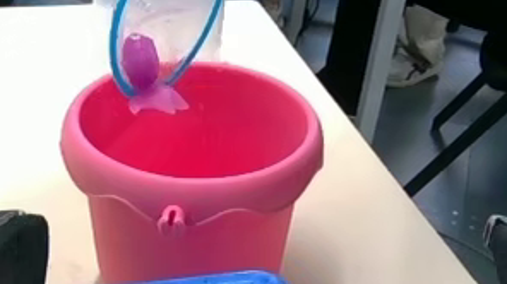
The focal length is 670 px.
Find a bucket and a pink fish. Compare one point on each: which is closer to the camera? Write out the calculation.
Bucket: at (194, 189), depth ≈ 23.7 cm
Pink fish: at (141, 65), depth ≈ 29.8 cm
Depths: 23.7 < 29.8
Closer to the camera: bucket
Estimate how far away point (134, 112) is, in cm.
31.0
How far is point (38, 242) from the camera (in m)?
0.098
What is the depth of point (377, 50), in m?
1.340
